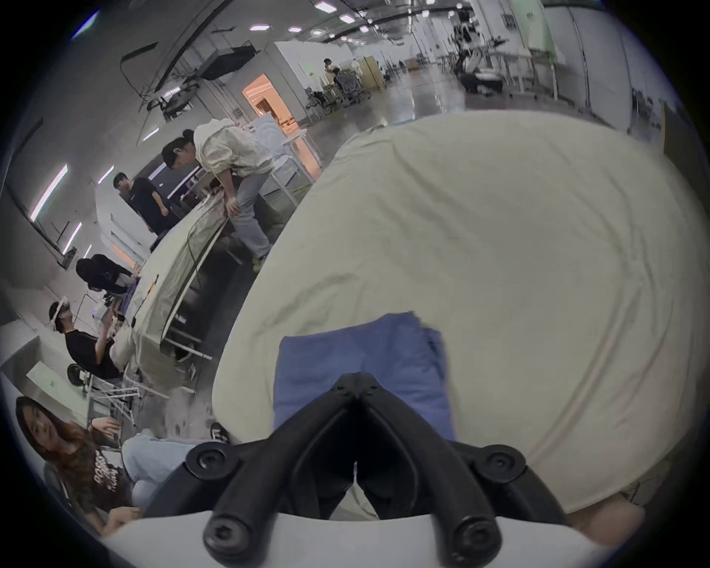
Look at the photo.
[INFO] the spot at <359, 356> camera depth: 9.3 in
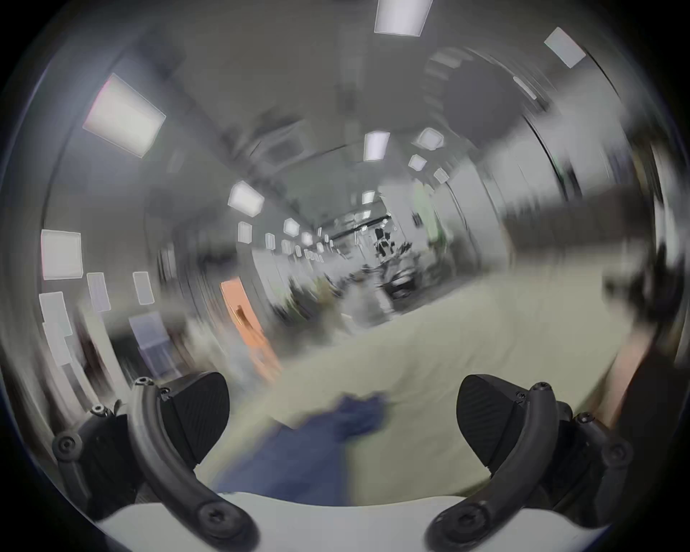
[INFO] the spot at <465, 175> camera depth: 104.4 in
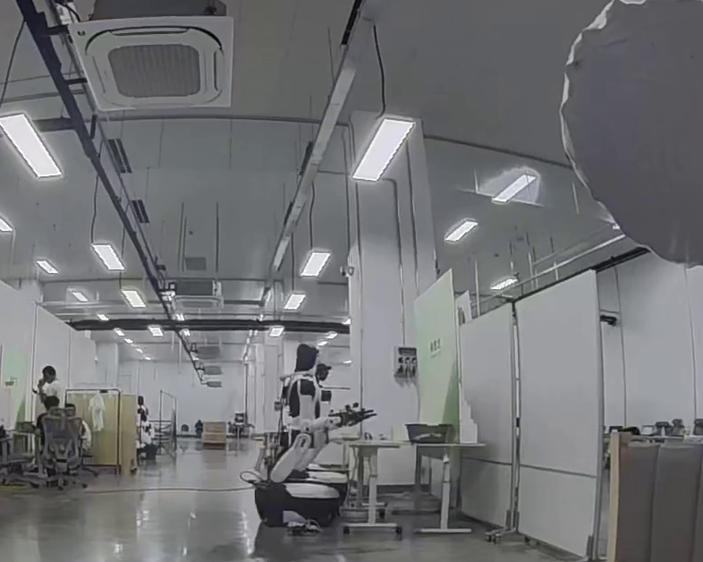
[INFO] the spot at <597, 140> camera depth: 63.1 in
